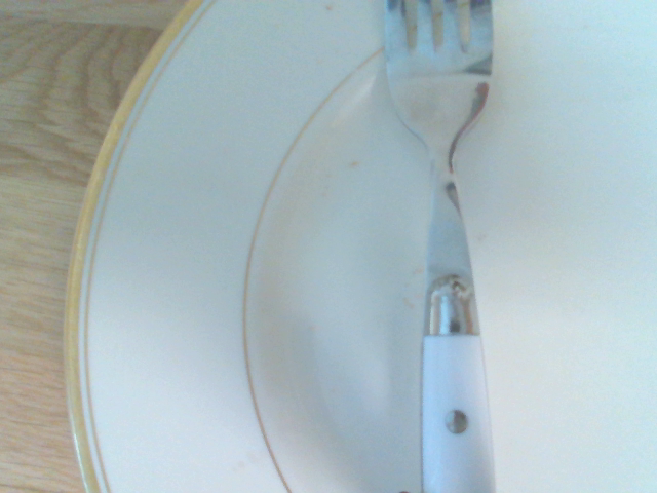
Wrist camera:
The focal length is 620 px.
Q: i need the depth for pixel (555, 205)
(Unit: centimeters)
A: Close to 16.6 cm.
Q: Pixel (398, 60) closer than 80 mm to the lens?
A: Nope
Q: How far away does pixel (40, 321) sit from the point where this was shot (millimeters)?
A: 185 mm from the camera.
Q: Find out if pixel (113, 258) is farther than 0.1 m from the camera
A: Yep
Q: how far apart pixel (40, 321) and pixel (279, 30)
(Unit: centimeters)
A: Approximately 10.9 cm.
